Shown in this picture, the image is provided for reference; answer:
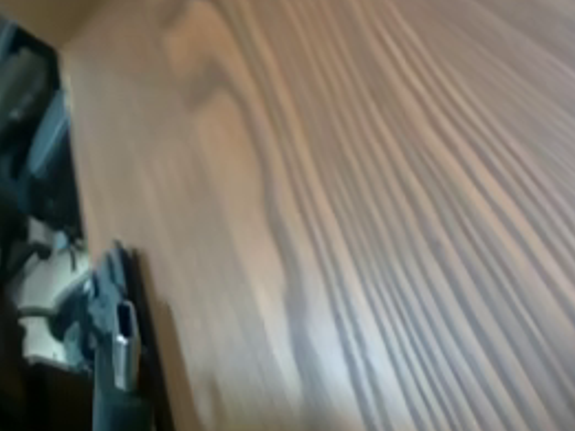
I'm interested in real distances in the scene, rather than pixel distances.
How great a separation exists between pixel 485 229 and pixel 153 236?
10.22 inches

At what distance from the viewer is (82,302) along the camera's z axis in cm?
47.1

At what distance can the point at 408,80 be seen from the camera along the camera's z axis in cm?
38.9

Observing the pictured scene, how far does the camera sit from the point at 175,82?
0.579 m

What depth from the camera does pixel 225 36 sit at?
0.545 m

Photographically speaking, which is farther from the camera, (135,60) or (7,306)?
(135,60)

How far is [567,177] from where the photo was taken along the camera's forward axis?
1.007ft

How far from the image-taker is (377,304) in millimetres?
346

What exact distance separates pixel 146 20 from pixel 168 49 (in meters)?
0.078

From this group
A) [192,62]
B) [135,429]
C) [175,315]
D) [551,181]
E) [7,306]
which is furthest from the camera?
[192,62]

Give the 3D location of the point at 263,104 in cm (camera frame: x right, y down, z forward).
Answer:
(-1.8, -7.1, 47.5)

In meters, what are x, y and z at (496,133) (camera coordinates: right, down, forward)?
(0.086, -0.035, 0.339)

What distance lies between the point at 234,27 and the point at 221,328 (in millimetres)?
237

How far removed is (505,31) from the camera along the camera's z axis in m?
0.357

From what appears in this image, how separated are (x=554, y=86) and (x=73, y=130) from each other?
19.46 inches

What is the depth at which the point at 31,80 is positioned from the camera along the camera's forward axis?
214.3 cm

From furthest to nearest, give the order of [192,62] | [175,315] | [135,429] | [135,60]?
1. [135,60]
2. [192,62]
3. [175,315]
4. [135,429]

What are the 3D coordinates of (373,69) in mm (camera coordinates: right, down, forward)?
(43, -79, 413)

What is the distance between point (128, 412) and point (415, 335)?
0.258 meters

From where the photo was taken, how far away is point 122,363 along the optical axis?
8.3 cm

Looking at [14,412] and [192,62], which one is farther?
[192,62]

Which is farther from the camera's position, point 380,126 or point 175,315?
point 175,315

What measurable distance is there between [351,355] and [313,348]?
0.93 inches
